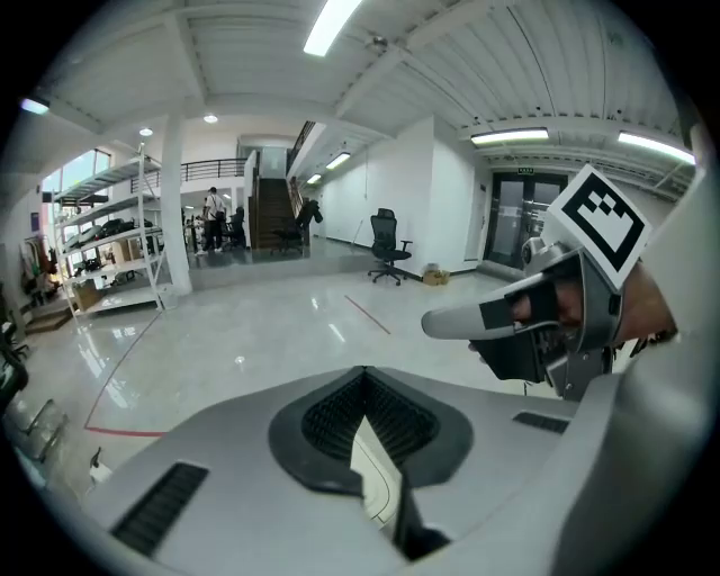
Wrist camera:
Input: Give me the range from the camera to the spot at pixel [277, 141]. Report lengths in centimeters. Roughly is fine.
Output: 536 centimeters.
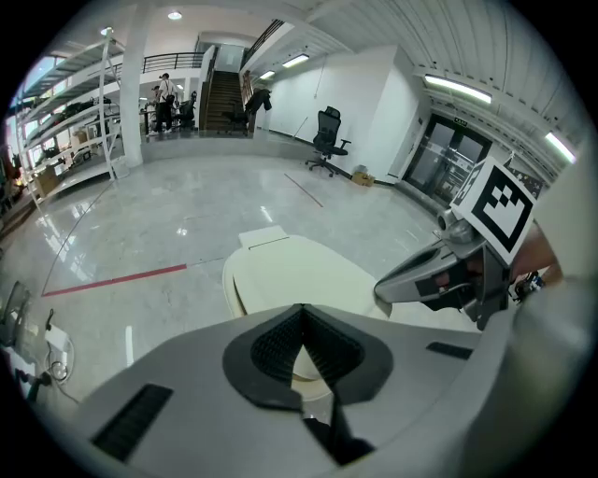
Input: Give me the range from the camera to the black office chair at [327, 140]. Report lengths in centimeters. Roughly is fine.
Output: 222 centimeters.
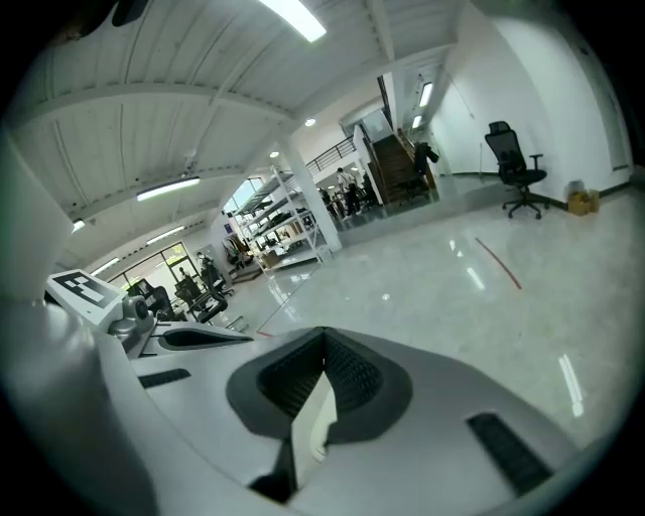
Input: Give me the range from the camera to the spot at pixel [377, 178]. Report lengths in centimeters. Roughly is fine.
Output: 380 centimeters.
